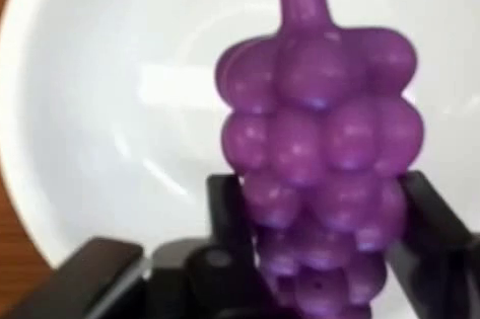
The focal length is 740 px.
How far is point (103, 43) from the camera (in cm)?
33.4
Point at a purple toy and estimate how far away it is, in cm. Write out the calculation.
Location: (324, 129)
Endpoints: (236, 173), (418, 152)
Size in pixels = √((418 − 236)² + (173 − 152)²) = 183 px
Real size ≈ 3.8 cm
Distance = focal length × real size ÷ size in pixels = 740 × 3.8 ÷ 183 = 15.4 cm
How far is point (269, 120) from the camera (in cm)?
15.5
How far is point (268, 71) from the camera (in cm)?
15.3
